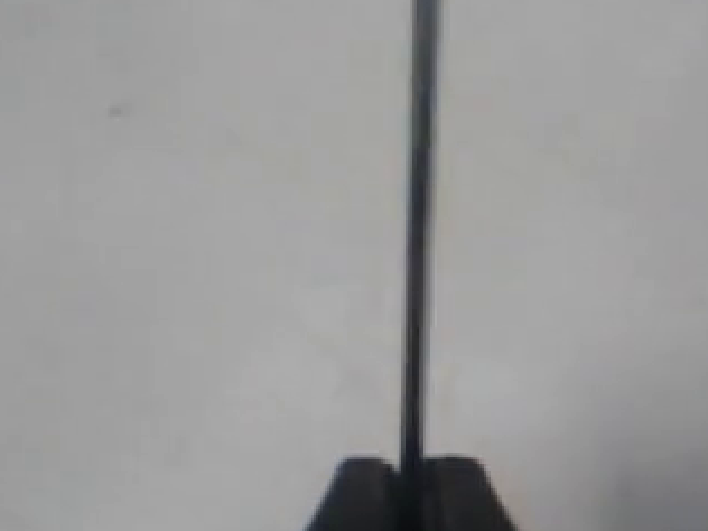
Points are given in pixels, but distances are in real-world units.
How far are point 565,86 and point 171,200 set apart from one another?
0.193 feet

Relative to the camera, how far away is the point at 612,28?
146 millimetres

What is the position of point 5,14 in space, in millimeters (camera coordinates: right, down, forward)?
(-46, -34, 151)

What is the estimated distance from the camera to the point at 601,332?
168mm

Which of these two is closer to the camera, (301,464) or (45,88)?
(45,88)

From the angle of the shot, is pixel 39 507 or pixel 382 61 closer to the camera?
pixel 382 61

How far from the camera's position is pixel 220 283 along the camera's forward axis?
0.168m

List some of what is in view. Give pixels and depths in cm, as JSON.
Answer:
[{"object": "metal skewer", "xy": [420, 90], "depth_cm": 15.1}]

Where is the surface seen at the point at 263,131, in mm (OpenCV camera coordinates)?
(-13, -19, 156)

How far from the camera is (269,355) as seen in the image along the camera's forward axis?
0.567 ft

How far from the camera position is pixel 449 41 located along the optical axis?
5.86 inches

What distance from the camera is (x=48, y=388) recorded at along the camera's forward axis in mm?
178

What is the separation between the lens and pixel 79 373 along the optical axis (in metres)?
0.176

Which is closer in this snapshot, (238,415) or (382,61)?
(382,61)

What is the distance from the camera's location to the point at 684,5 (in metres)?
0.144

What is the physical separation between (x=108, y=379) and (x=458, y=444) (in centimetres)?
5.6

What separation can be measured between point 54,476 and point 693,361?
10.4cm

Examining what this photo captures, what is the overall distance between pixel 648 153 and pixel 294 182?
0.051 metres
